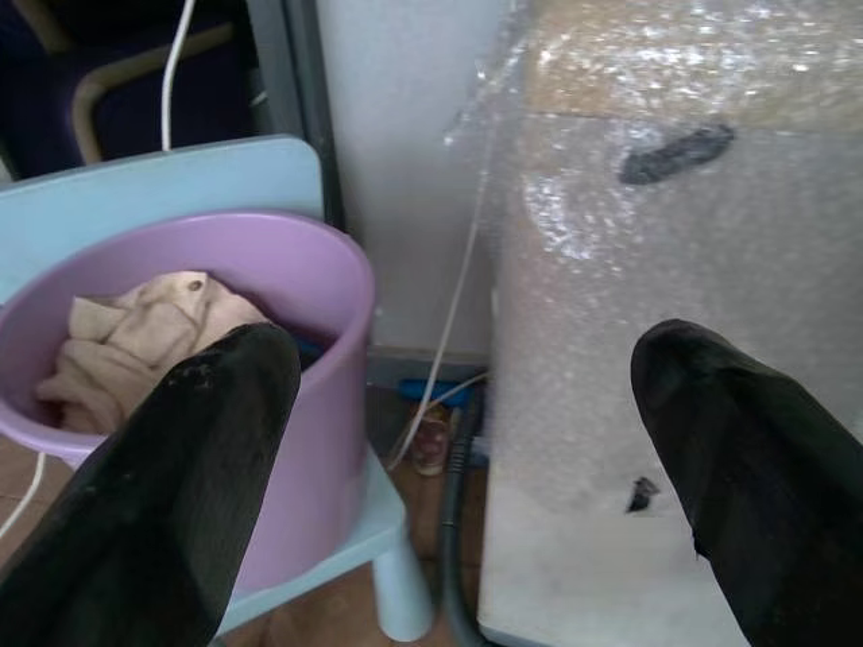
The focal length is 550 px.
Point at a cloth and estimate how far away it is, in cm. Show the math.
Position in the image: (127, 340)
Edges: (43, 401), (211, 279)
Size in the image = sqrt((211 - 43)^2 + (401 - 279)^2) = 208 px
True size ≈ 20.1 cm
Depth = focal length * true size / size in the image = 550 * 20.1 / 208 = 53.1 cm
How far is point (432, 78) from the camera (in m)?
0.863
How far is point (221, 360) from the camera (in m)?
0.079
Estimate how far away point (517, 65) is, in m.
0.302
